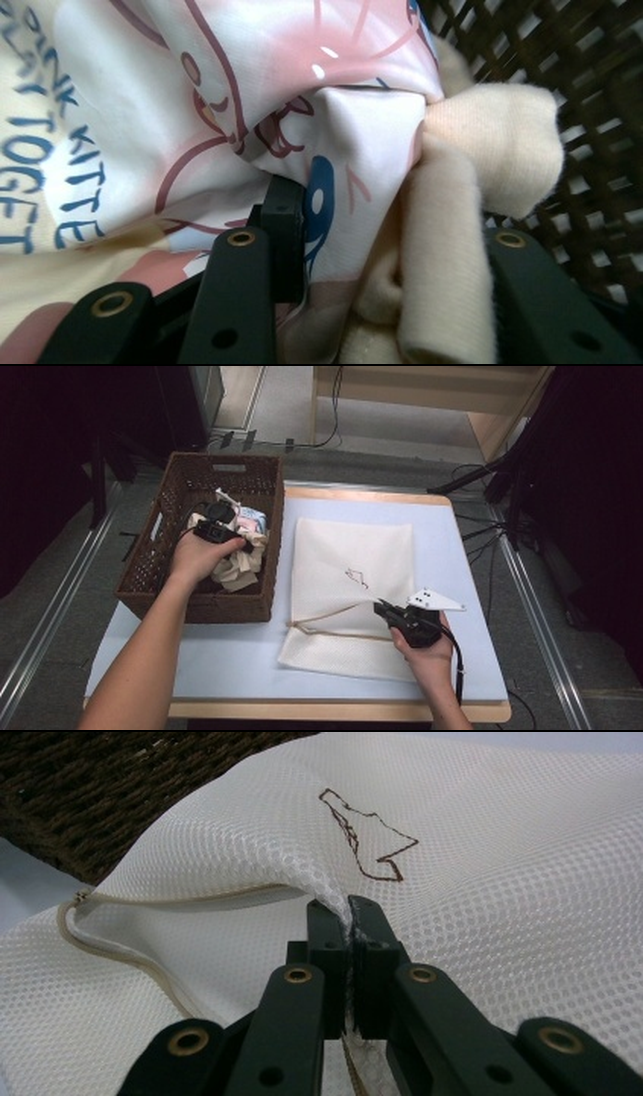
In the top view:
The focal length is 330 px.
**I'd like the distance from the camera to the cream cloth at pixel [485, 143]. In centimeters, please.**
Somewhere near 8.4 centimeters.

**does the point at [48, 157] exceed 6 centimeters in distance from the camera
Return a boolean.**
True

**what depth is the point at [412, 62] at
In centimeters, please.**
It's 8.7 centimeters away.

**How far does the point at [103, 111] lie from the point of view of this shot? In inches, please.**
Estimated at 5.4 inches.

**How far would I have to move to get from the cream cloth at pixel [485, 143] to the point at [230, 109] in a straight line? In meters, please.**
I'd say 0.069 meters.

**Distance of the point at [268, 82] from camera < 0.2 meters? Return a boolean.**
True

